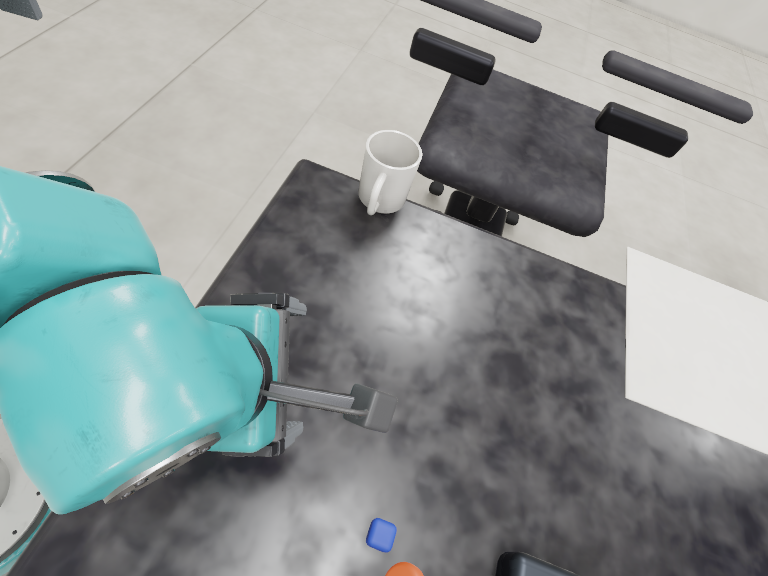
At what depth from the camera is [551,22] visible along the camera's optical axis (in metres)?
2.898

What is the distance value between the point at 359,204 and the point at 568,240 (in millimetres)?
1431

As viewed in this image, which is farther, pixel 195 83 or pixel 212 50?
pixel 212 50

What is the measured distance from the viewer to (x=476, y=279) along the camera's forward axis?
634mm

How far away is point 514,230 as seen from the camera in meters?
1.807

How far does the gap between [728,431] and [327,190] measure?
650 millimetres

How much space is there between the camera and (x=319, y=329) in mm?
544

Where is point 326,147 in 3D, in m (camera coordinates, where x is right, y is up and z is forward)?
(-0.245, 0.599, 1.850)

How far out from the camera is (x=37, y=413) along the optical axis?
161 mm

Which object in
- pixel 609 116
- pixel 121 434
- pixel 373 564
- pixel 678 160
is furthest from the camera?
pixel 678 160

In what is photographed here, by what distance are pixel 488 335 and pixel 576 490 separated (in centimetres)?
20.7

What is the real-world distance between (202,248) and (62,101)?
90.4cm

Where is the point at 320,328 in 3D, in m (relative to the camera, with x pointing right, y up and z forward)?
(-0.080, -0.051, 0.545)

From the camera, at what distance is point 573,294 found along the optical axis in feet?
2.148

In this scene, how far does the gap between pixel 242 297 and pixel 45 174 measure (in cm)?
15.2

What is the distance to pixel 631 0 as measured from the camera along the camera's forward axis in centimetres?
328.3

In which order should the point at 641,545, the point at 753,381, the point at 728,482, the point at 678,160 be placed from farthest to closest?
the point at 678,160 > the point at 753,381 > the point at 728,482 > the point at 641,545

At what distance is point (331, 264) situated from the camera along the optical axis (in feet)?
1.964

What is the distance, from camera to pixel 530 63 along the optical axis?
2558 millimetres

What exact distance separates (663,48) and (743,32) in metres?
0.777

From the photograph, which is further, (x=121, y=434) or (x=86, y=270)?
(x=86, y=270)

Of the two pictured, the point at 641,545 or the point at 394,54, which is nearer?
the point at 641,545

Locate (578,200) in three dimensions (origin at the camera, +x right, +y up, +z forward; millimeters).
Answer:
(486, 219, 1085)
